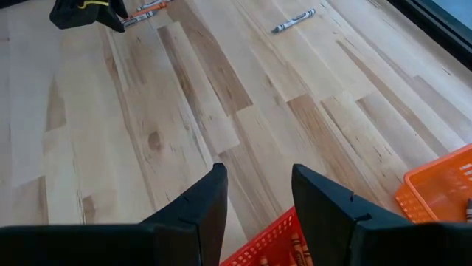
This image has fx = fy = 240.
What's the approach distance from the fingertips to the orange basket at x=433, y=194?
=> Around 5.7 inches.
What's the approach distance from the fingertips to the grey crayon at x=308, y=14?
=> Around 15.0 inches.
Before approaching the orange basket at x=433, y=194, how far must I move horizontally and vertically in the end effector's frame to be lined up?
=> 8.7 inches to the right, then 4.5 inches down.
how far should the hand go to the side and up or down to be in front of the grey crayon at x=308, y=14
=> 4.4 inches to the right, then 4.1 inches up.
